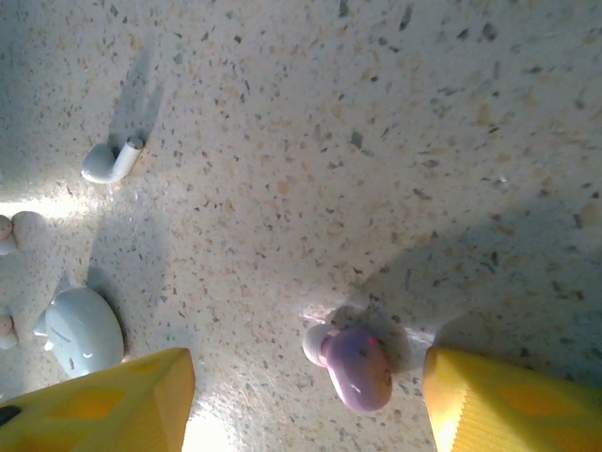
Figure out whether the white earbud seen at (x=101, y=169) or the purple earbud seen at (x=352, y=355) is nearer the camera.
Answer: The purple earbud.
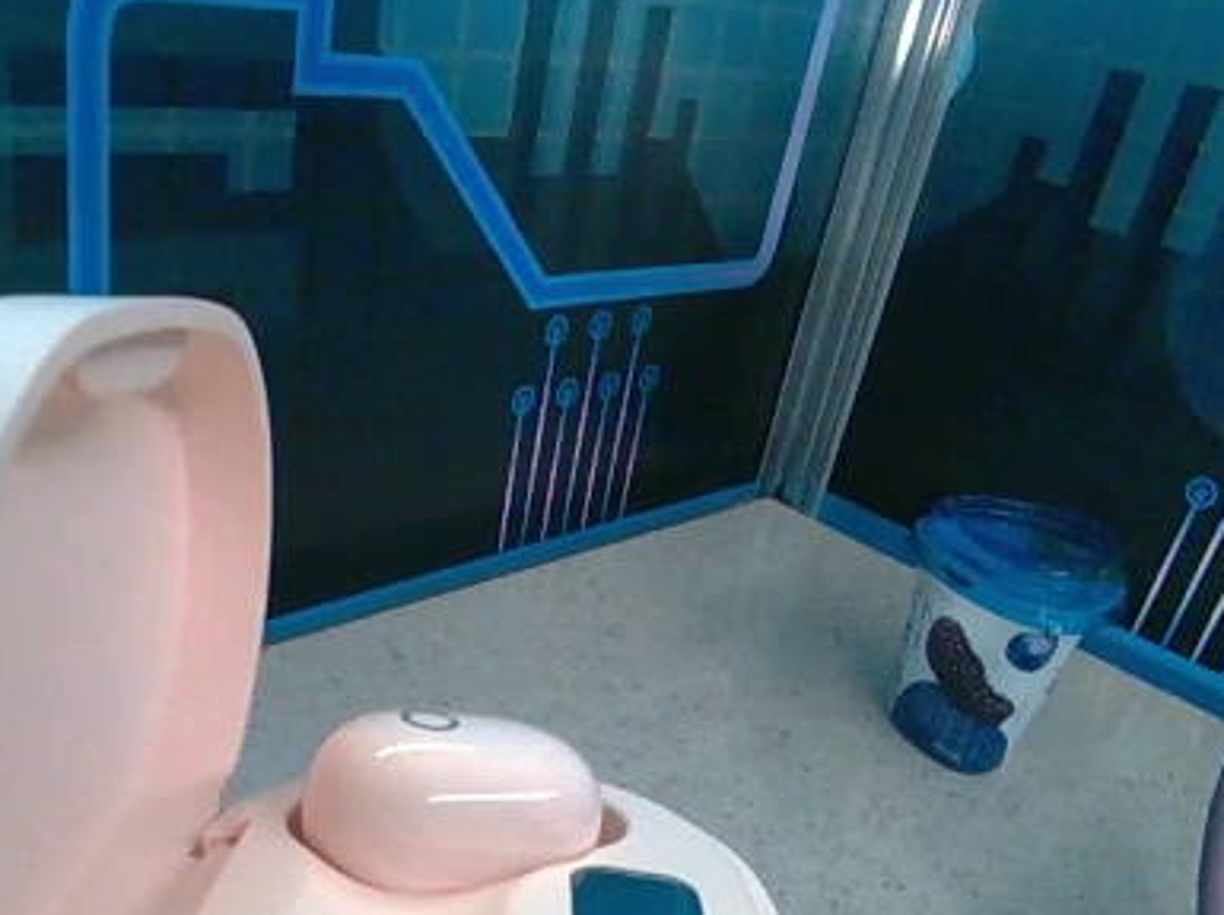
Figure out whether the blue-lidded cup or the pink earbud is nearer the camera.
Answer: The pink earbud.
